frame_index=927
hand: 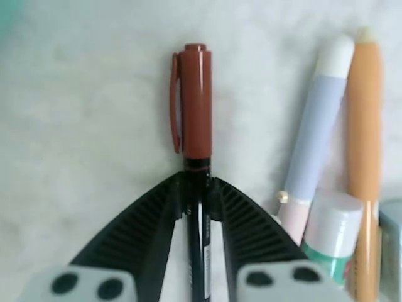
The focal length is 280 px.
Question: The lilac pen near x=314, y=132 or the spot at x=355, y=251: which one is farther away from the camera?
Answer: spot at x=355, y=251

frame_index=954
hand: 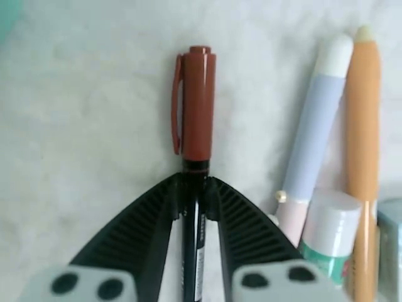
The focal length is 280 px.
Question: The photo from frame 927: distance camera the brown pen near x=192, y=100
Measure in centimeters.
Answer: 11.1

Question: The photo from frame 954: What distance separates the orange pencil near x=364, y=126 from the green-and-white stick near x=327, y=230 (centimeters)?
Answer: 4.6

